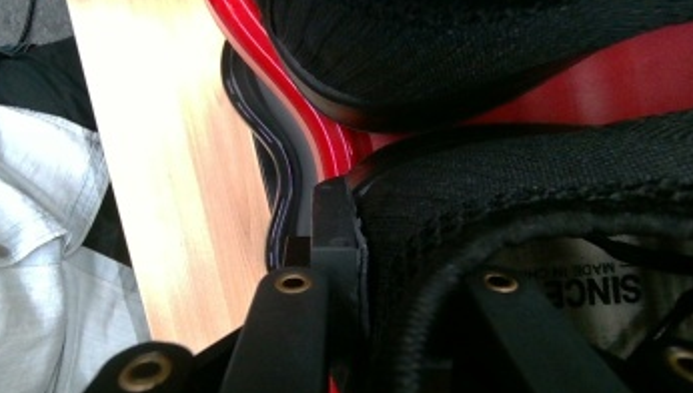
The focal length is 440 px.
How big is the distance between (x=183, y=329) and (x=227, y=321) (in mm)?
46

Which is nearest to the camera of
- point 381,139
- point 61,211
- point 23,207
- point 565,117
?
point 565,117

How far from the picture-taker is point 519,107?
0.147m

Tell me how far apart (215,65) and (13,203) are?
23.9 centimetres

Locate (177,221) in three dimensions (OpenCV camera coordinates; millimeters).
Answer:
(-177, 26, 450)

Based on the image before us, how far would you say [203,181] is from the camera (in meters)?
0.453

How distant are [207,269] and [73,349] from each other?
180mm

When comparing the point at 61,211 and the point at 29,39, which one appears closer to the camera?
the point at 61,211

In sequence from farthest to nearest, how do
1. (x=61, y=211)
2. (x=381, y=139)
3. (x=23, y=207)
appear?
1. (x=61, y=211)
2. (x=23, y=207)
3. (x=381, y=139)

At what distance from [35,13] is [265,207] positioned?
856 millimetres

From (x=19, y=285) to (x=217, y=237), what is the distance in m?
0.189

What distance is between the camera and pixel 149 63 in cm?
43.5

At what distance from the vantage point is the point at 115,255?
19.80 inches

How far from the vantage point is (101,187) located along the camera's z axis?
1.617 ft

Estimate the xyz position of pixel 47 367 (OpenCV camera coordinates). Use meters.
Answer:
(-0.308, 0.176, 0.441)

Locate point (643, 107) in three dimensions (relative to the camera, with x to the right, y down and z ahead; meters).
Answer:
(0.098, -0.030, 0.145)

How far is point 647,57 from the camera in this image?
141 mm

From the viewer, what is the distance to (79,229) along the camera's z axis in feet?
1.538

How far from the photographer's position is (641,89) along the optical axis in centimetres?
14.4

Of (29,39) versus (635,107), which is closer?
(635,107)

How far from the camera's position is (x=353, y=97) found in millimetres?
123

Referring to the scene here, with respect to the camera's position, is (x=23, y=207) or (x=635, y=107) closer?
(x=635, y=107)

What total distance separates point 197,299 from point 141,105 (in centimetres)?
21.1
